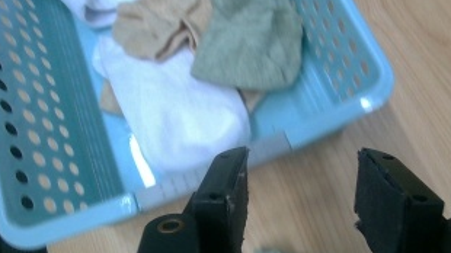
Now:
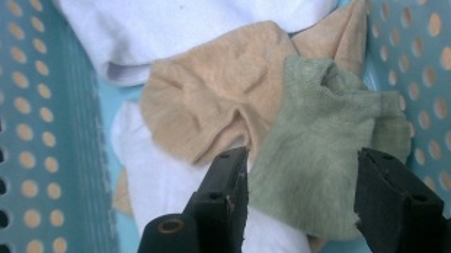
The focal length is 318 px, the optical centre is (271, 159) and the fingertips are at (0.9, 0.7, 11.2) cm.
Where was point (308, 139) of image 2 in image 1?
[231, 29]
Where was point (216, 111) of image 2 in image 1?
[167, 25]
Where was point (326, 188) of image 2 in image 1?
[246, 55]
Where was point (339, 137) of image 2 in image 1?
[250, 23]
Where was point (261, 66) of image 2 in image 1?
out of view
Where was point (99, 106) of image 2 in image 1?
[80, 45]
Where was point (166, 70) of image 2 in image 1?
[128, 8]
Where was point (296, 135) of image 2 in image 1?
[222, 28]
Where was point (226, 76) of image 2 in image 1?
[172, 5]
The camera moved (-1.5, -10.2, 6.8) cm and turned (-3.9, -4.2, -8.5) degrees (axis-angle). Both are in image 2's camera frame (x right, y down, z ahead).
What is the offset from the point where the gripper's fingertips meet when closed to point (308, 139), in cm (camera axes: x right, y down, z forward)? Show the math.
Same point in image 1: (231, 29)
Lens distortion: small
Without the rotation = (231, 29) rotated by (3.9, 4.2, 8.5) degrees = (275, 1)
Parallax in y = 1 - 139 = -138 px
Pixels from centre = 1 - 159 = -158 px
Depth = (focal length * move down - pixels from centre * move ahead) / parallax = (318 * (-10.2) - (-158) * 6.8) / (-138) = (-3243.6 - (-1074.4)) / (-138) = -2169.2 / (-138) = 15.7 cm
Right of the camera = (x - centre x) * depth / focal length = (308 - 271) * 15.7 / 318 = 1.8 cm
Down from the camera = (y - centre y) * depth / focal length = (139 - 159) * 15.7 / 318 = -1.0 cm
From the fingertips = (right, down, depth) - fingertips = (1.8, -1.0, 15.7) - (0.9, 0.7, 11.2) = (0.9, -1.7, 4.5) cm
If I closed now, would that point be between the fingertips? no
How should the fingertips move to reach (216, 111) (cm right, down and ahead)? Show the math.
Same point in image 1: (167, 25)
Lens distortion: small
Without the rotation = (167, 25) rotated by (3.9, 4.2, 8.5) degrees = (212, -11)
Parallax in y = -11 - 111 = -122 px
Pixels from centre = -11 - 159 = -170 px
Depth = (focal length * move down - pixels from centre * move ahead) / parallax = (318 * (-10.2) - (-170) * 6.8) / (-122) = (-3243.6 - (-1156)) / (-122) = -2087.6 / (-122) = 17.1 cm
Right of the camera = (x - centre x) * depth / focal length = (216 - 271) * 17.1 / 318 = -3.0 cm
Down from the camera = (y - centre y) * depth / focal length = (111 - 159) * 17.1 / 318 = -2.6 cm
From the fingertips = (right, down, depth) - fingertips = (-3.0, -2.6, 17.1) - (0.9, 0.7, 11.2) = (-3.9, -3.3, 5.9) cm
If I closed now, would that point be between the fingertips? no
